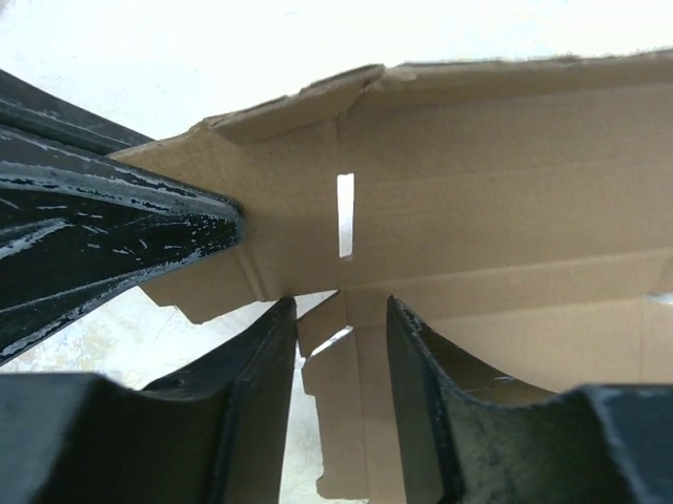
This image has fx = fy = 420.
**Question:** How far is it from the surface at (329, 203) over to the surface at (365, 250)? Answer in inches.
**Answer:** 1.2 in

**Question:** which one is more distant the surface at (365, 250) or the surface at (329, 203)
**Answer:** the surface at (365, 250)

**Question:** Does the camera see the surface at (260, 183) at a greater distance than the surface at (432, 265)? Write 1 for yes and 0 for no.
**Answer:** 0

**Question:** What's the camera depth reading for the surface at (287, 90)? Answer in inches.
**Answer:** 9.4 in

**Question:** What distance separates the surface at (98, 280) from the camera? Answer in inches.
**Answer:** 3.4 in

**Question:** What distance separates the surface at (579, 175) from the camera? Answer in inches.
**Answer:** 4.5 in

